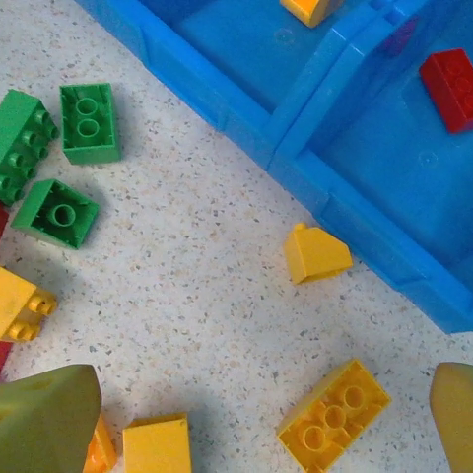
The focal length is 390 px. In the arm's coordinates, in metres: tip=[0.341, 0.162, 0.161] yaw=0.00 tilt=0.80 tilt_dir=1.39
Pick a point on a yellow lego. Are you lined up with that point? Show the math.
Yellow lego: pixel (323, 424)
Where the gripper would land if lowered straight down: (219, 377)
Error right in the picture ≈ 0.057 m
Error up in the picture ≈ -0.026 m
Picture right, in the arm's axes = (cos(yaw), sin(yaw)) = (cos(0.00), sin(0.00)) = (1.000, 0.000)
Picture up, in the arm's axes = (-sin(yaw), cos(yaw)) = (0.000, 1.000)
Move = error right × picture right + error up × picture up = 0.057 × (1.000, 0.000) + (-0.026) × (0.000, 1.000) = (0.057, -0.026) m
Target = tip + move = (0.341, 0.162) + (0.057, -0.026) = (0.398, 0.136) m
Distance to move = √(0.057² + (-0.026)²) = 0.063 m
Lined up (within 0.02 m)? 0.063 ≥ 0.02, so no
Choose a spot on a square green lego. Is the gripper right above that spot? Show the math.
Square green lego: pixel (90, 118)
Where the gripper would land if lowered straight down: (219, 377)
Error right in the picture ≈ -0.089 m
Error up in the picture ≈ 0.158 m
Picture right, in the arm's axes = (cos(yaw), sin(yaw)) = (cos(0.00), sin(0.00)) = (1.000, 0.000)
Picture up, in the arm's axes = (-sin(yaw), cos(yaw)) = (0.000, 1.000)
Move = error right × picture right + error up × picture up = -0.089 × (1.000, 0.000) + 0.158 × (0.000, 1.000) = (-0.089, 0.158) m
Target = tip + move = (0.341, 0.162) + (-0.089, 0.158) = (0.252, 0.320) m
Distance to move = √((-0.089)² + 0.158²) = 0.181 m
Lined up (within 0.02 m)? 0.181 ≥ 0.02, so no
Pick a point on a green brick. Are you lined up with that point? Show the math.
Green brick: pixel (2, 160)
Where the gripper would land if lowered straight down: (219, 377)
Error right in the picture ≈ -0.130 m
Error up in the picture ≈ 0.118 m
Picture right, in the arm's axes = (cos(yaw), sin(yaw)) = (cos(0.00), sin(0.00)) = (1.000, 0.000)
Picture up, in the arm's axes = (-sin(yaw), cos(yaw)) = (0.000, 1.000)
Move = error right × picture right + error up × picture up = -0.130 × (1.000, 0.000) + 0.118 × (0.000, 1.000) = (-0.130, 0.118) m
Target = tip + move = (0.341, 0.162) + (-0.130, 0.118) = (0.211, 0.280) m
Distance to move = √((-0.130)² + 0.118²) = 0.176 m
Lined up (within 0.02 m)? 0.176 ≥ 0.02, so no
